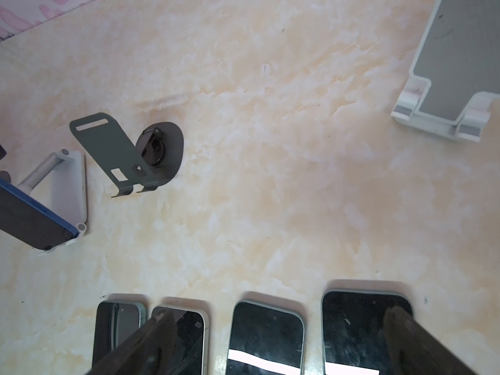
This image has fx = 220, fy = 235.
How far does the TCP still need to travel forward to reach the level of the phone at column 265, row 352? That'd be 5.5 cm.
